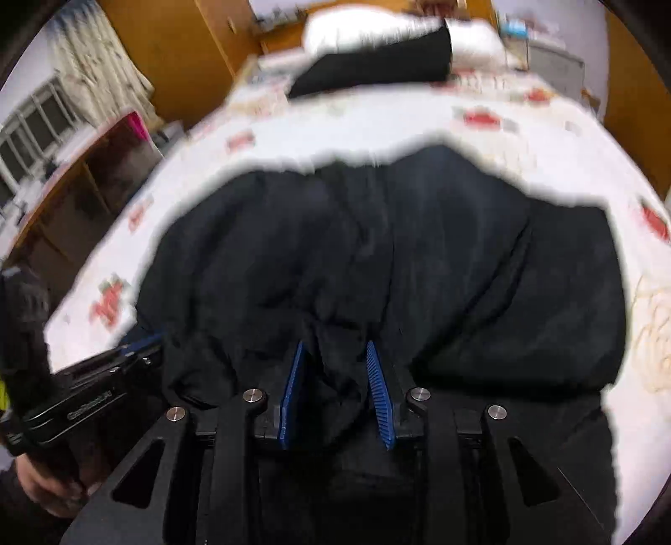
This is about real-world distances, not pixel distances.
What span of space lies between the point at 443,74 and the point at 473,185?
68.7 cm

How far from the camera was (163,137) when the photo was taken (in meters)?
1.07

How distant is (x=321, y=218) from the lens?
0.536 ft

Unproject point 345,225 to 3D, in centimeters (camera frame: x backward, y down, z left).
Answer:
(-15.8, -3.5, -0.7)

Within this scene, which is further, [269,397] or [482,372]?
[482,372]

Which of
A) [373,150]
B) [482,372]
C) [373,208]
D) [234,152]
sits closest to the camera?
[482,372]

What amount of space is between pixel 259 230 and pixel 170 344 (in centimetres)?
10.3

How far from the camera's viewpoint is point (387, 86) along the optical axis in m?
0.57

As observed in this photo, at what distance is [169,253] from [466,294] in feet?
0.73

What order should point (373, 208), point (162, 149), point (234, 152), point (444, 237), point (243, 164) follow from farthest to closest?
point (162, 149) → point (234, 152) → point (243, 164) → point (373, 208) → point (444, 237)

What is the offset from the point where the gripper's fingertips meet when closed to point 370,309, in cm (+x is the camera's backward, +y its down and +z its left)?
(-0.8, -2.2, -1.9)

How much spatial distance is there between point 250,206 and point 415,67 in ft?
2.29

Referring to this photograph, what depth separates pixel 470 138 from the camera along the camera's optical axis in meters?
0.35

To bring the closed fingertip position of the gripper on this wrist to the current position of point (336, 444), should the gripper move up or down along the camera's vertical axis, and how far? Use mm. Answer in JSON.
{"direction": "down", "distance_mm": 47}

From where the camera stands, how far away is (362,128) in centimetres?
43.9

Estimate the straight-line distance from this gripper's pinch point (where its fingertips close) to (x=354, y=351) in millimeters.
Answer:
9

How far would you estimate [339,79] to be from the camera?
0.59 m

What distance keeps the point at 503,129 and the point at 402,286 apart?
46.3 centimetres

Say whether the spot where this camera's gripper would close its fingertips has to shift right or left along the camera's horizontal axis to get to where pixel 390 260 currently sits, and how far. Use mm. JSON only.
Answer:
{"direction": "right", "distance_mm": 31}

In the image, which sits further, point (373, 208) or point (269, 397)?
point (373, 208)

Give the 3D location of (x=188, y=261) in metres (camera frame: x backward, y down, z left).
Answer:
(-0.179, -0.016, 0.113)

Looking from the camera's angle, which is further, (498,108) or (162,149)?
(162,149)

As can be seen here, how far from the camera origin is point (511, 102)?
1.384ft

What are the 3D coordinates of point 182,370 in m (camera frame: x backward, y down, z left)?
(-0.134, 0.056, 0.094)

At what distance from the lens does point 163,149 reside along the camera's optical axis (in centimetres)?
105.9

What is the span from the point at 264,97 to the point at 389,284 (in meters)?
1.13

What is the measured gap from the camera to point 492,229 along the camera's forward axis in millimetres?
121
